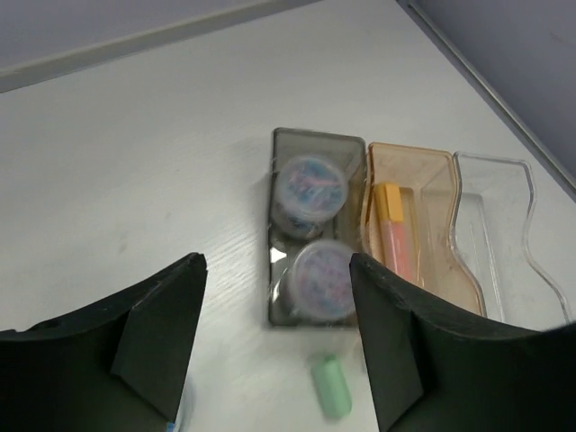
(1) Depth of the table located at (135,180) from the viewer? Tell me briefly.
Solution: Around 31.7 centimeters.
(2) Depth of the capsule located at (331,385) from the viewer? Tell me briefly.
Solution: Around 26.4 centimeters.
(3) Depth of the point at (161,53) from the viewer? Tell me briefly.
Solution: Around 37.9 centimeters.
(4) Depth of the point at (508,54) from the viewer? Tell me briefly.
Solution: Around 45.7 centimeters.
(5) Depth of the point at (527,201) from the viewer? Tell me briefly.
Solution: Around 33.5 centimeters.
